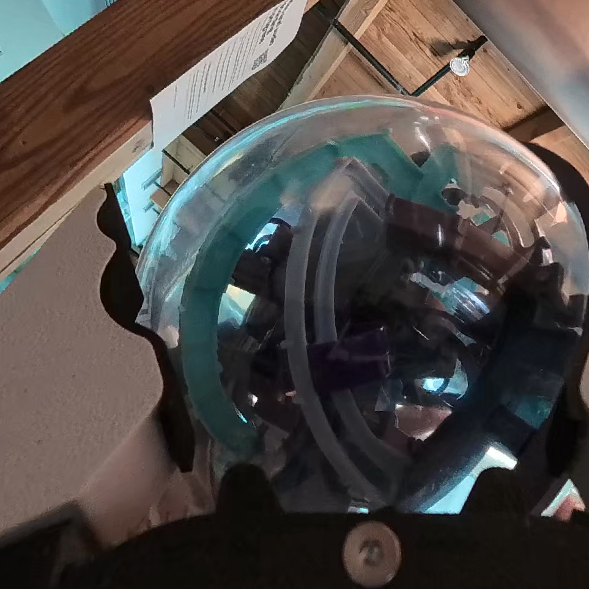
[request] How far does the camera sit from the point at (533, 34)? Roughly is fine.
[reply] 127 centimetres or so.
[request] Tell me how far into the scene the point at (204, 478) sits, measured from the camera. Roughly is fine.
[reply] Approximately 13 centimetres.
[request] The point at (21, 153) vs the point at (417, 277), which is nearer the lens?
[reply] Looks like the point at (417, 277).
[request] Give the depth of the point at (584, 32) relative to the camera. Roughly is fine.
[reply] I'd estimate 133 centimetres.
